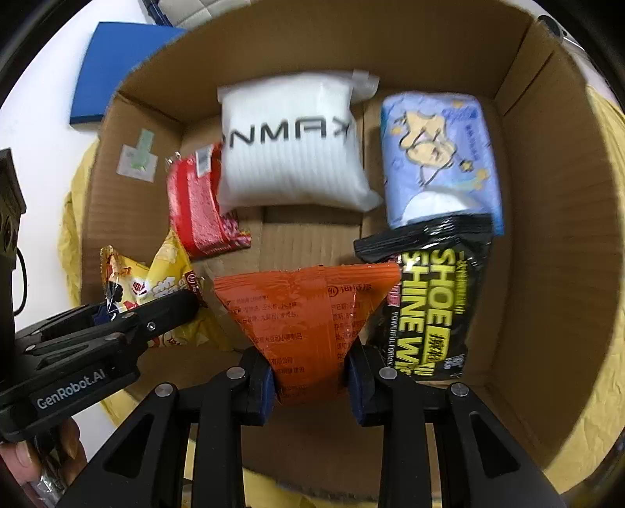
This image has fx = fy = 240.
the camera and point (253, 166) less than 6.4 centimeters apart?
no

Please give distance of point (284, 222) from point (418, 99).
Best guess: 13.3 centimeters.

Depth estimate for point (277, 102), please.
Looks like 12.7 centimeters.

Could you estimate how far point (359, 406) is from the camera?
Somewhere near 6.8 centimeters.

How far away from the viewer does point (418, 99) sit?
11.6 centimeters or so.

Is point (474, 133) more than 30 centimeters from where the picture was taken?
no

